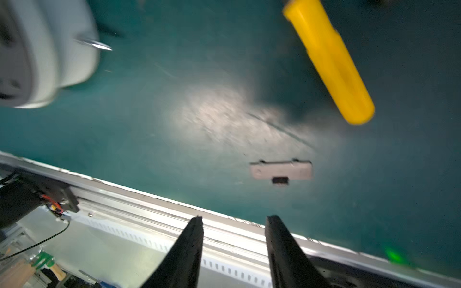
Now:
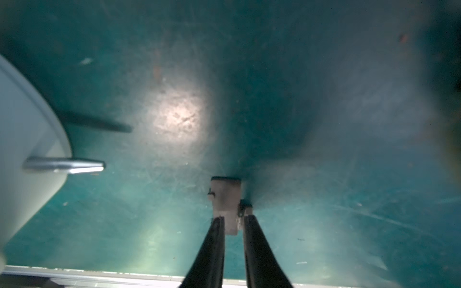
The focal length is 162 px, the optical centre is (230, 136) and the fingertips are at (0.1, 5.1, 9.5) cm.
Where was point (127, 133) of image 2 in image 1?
[125, 39]
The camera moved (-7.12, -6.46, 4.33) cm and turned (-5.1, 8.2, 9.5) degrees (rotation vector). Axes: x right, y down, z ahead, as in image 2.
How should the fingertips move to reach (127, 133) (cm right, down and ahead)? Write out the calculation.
Same point in image 1: (125, 39)
Lens distortion: small, but non-square pixels can throw off triangulation
Estimated depth ≈ 7.7 cm
Right of the camera = (x − centre x) × depth / focal length = (127 − 230) × 7.7 / 162 = -4.9 cm
Down from the camera = (y − centre y) × depth / focal length = (133 − 136) × 7.7 / 162 = -0.1 cm
Offset = (right, down, depth) − fingertips = (-4.9, -0.1, 7.7) − (0.1, 5.1, 9.5) = (-5.0, -5.2, -1.8) cm
If I closed now, would that point be between the fingertips? no
